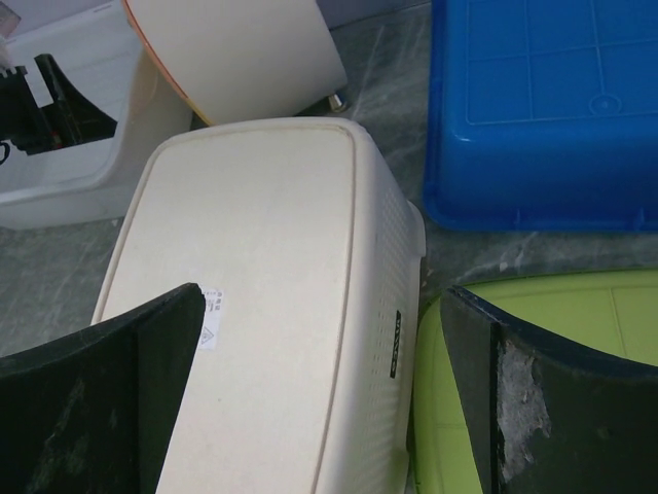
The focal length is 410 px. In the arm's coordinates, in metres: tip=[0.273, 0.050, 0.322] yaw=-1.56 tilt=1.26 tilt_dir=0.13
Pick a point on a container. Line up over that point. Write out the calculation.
Container: pixel (542, 136)
Where the gripper would land: (425, 351)
Offset right in the image ≈ 0.116 m
Offset up in the image ≈ 0.165 m
Image right, in the arm's axes = (cos(yaw), sin(yaw)) = (cos(-1.56), sin(-1.56)) = (0.011, -1.000)
Image up, in the arm's axes = (-sin(yaw), cos(yaw)) = (1.000, 0.011)
Move = offset right * image right + offset up * image up = 0.116 * (0.011, -1.000) + 0.165 * (1.000, 0.011) = (0.166, -0.114) m
New position = tip + move = (0.273, 0.050) + (0.166, -0.114) = (0.439, -0.064) m
Distance to move = sqrt(0.166^2 + (-0.114)^2) = 0.201 m
Lined up already (within 0.02 m)? 0.201 >= 0.02, so no
